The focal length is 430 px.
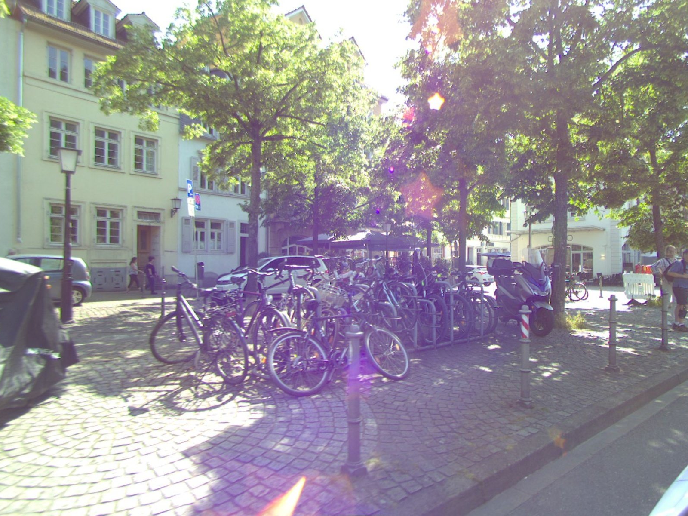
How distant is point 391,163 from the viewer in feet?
31.0

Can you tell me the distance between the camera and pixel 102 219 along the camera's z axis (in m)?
19.7

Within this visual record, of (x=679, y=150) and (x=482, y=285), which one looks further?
(x=679, y=150)

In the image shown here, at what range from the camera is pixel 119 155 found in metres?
20.2

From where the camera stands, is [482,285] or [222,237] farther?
[222,237]

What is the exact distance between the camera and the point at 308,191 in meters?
21.9

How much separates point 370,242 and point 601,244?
20.7 m

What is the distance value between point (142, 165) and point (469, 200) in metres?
15.6

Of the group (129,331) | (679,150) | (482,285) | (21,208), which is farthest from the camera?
(21,208)

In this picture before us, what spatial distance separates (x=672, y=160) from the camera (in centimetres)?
1224

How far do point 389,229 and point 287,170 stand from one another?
464 inches

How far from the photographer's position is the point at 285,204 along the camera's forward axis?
19.5 meters

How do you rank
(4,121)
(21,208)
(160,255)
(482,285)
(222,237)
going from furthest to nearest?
(222,237) > (160,255) > (21,208) > (4,121) > (482,285)

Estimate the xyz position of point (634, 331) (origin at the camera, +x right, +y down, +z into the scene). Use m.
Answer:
(5.46, 1.32, 7.81)

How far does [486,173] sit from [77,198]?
17.1 meters

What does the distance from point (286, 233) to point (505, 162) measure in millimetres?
17959

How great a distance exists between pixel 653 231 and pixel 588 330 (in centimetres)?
832

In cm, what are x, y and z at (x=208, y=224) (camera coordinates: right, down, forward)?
(-733, -177, 2349)

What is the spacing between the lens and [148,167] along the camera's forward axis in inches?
853

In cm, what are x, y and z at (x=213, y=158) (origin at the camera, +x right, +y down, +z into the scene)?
(-342, -253, 1136)

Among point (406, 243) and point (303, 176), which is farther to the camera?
point (406, 243)

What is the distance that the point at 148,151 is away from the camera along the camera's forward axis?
21.6m

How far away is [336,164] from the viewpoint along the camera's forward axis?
9.37 m
